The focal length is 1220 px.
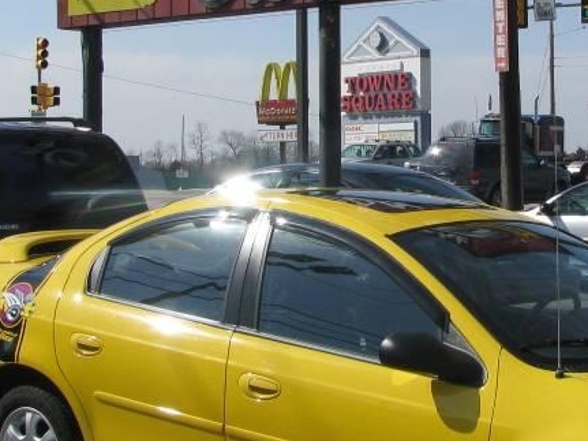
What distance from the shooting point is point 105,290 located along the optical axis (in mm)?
5645

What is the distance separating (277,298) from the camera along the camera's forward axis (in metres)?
4.96

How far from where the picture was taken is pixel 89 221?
8.71 m

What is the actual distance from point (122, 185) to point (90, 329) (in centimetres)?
377

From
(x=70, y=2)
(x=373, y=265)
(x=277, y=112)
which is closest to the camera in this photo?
(x=373, y=265)

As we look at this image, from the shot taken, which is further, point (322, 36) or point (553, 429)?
point (322, 36)

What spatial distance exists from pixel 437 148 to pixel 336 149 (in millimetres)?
23530

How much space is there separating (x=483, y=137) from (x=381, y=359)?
3153cm

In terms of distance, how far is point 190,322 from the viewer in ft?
17.0

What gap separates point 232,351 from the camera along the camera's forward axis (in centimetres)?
495

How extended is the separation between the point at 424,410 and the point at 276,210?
1.24 metres

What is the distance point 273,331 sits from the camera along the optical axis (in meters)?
4.90

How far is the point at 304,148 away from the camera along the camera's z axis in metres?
23.9

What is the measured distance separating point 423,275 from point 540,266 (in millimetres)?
643

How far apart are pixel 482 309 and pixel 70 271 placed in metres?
2.19

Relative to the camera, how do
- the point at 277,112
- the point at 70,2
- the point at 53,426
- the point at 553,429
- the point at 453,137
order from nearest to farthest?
the point at 553,429, the point at 53,426, the point at 70,2, the point at 453,137, the point at 277,112

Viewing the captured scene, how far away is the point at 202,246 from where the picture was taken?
17.6 feet

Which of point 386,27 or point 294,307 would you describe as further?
point 386,27

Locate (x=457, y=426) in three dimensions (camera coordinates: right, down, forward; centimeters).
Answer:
(56, 71, 422)

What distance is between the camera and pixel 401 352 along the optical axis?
422cm

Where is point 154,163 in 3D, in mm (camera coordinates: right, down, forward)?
(-4083, -1721, 37184)

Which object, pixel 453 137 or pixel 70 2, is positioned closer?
pixel 70 2

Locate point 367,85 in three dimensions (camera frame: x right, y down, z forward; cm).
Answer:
(296, -544, 4925)
